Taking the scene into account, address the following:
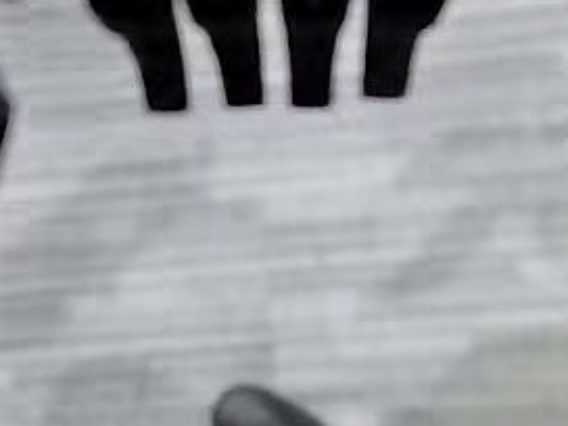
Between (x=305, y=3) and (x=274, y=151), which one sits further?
(x=274, y=151)

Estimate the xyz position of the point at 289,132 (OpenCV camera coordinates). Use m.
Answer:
(0.005, -0.086, 0.660)

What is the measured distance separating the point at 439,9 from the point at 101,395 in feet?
2.08

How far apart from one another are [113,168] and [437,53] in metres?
0.37

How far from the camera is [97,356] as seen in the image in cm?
67.5

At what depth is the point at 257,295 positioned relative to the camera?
65.3 cm

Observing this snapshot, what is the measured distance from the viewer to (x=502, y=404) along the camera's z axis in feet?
2.00

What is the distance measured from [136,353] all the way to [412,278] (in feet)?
0.95

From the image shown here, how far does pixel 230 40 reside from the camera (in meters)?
0.13

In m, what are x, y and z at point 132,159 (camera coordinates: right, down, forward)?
(-0.166, -0.059, 0.687)

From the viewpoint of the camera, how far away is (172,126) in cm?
68.1

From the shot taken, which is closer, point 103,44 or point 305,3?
point 305,3

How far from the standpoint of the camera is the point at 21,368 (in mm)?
689

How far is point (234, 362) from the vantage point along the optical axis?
25.67 inches

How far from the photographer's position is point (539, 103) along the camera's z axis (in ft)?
2.03

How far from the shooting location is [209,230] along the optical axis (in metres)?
0.67

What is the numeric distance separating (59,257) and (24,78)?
0.21m

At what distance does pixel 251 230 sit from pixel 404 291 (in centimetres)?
16.5

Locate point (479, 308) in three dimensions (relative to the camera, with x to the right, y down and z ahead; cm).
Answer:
(18.6, 8.9, 61.7)

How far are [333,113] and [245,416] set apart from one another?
11.96 inches
